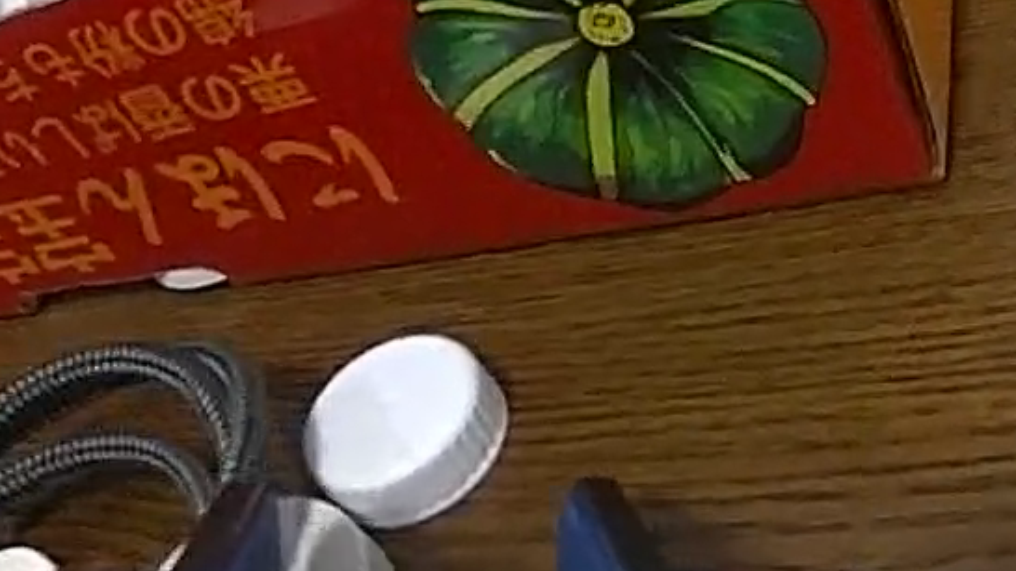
Input: 0.01 meters wide hole, the round white cap at column 410, row 423 pass or not
Output: no
Input: How long would a straight line from the box at column 337, row 86 to the round white cap at column 410, row 423 be?
Output: ~0.051 meters
Input: Find the distance between the round white cap at column 410, row 423 and the camera.
Output: ~0.193 meters
